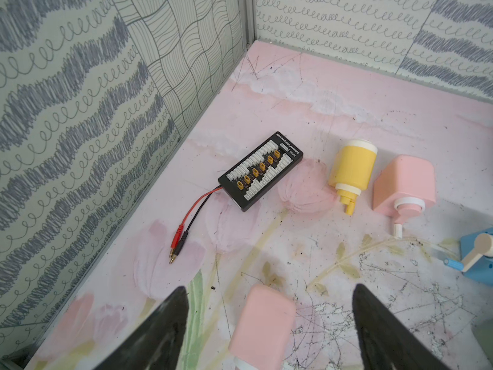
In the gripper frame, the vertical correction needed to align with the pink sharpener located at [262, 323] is 12.4cm down.
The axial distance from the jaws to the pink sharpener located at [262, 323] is 6.1cm.
